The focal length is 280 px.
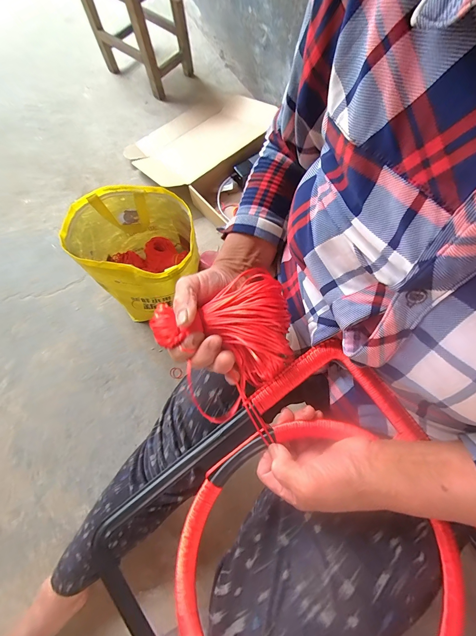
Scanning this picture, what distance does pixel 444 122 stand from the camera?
0.17 m

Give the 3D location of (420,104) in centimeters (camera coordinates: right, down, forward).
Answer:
(11.0, -12.8, 17.1)

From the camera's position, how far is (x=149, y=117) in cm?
95.1

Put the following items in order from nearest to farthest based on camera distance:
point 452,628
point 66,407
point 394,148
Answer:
point 394,148 < point 452,628 < point 66,407

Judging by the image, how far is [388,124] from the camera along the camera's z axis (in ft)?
0.61

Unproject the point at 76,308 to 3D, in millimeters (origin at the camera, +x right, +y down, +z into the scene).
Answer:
(-442, -26, 781)

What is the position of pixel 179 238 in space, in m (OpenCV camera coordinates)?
(-0.158, -0.215, 0.769)

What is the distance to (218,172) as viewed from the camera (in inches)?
32.51

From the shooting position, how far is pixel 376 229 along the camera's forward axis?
22.0 centimetres

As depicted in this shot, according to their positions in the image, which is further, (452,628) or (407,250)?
(452,628)

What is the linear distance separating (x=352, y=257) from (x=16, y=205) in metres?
1.06

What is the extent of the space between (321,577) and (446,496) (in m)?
0.14

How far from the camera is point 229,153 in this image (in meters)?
0.97

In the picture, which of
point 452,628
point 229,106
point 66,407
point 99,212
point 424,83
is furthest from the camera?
point 229,106

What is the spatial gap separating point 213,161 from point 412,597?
1.09 metres

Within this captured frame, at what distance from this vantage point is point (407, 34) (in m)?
0.16

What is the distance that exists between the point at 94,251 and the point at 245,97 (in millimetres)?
718

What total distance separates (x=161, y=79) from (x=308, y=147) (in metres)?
0.88

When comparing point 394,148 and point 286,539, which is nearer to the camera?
point 394,148

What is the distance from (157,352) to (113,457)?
26.6 cm

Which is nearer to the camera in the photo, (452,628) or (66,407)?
(452,628)

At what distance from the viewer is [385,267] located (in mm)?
223

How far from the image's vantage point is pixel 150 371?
2.403ft
